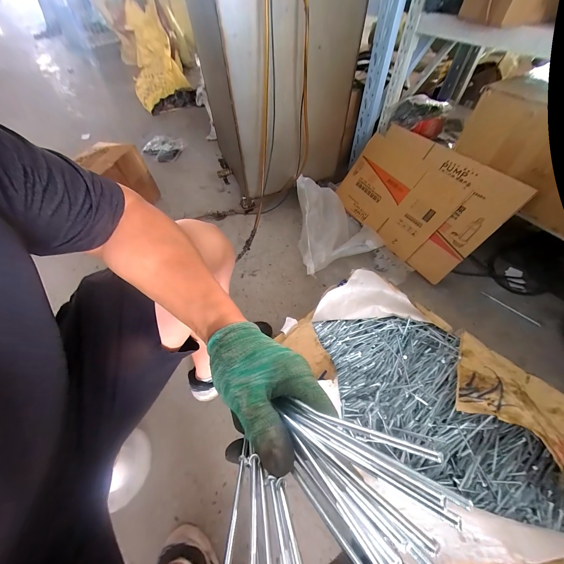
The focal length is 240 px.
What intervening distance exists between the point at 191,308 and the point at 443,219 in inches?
36.63

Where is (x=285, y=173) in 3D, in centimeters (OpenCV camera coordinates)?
(1.5, -46.6, 102.3)

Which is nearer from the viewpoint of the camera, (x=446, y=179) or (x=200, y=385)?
(x=200, y=385)

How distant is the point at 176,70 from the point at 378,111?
1.957 meters

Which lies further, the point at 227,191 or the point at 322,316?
the point at 227,191

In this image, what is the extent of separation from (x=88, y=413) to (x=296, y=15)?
1.066 metres

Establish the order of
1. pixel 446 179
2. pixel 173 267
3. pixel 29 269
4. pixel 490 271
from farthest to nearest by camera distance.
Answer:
pixel 490 271, pixel 446 179, pixel 173 267, pixel 29 269

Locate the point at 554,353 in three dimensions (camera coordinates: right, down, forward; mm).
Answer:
(855, 224, 747)

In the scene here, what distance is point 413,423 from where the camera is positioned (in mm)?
555

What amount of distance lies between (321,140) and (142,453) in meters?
1.216

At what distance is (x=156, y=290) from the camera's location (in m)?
0.275

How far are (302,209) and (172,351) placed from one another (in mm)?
788

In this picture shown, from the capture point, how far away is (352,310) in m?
0.691

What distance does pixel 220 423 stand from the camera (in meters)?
0.667

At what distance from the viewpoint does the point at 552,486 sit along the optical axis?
18.96 inches

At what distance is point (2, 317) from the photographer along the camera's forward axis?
19.1 cm

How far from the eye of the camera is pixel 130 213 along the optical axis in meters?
0.287

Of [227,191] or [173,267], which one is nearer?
[173,267]

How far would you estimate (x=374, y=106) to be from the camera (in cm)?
106.9

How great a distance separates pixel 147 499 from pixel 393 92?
156.9 cm

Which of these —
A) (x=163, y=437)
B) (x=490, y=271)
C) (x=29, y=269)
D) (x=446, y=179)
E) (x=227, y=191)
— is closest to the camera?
(x=29, y=269)

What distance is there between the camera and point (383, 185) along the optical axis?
101.5cm

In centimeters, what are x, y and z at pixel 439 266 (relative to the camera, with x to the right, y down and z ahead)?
(57.2, -5.6, 86.3)
